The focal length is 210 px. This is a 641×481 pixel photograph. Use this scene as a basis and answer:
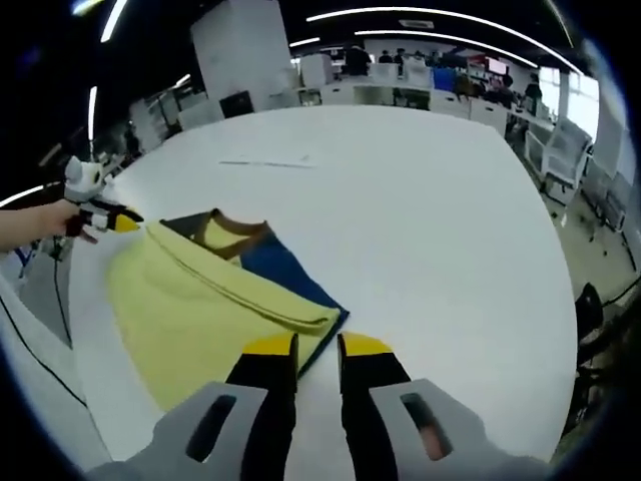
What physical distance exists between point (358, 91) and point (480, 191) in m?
2.179

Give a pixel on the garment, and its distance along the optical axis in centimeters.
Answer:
(215, 296), 19.1 centimeters

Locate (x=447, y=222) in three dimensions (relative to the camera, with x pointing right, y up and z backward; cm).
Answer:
(15.6, 2.2, -22.1)

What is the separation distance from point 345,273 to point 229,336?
0.120m

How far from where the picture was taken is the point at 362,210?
0.258m

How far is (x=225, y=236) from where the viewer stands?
10.19 inches

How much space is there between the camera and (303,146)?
0.450 metres

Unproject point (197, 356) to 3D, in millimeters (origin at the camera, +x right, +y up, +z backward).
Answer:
(-110, -106, -151)

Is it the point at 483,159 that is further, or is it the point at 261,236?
the point at 483,159

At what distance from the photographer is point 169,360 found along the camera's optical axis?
0.148 metres

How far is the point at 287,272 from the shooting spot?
0.199 meters

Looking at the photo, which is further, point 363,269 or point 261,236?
point 261,236

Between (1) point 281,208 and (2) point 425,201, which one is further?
(1) point 281,208

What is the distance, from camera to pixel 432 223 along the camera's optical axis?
8.82 inches

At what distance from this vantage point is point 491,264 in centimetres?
16.8

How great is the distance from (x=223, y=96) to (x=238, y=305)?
341.6 centimetres

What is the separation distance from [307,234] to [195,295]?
0.144 meters

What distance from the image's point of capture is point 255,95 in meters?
2.383
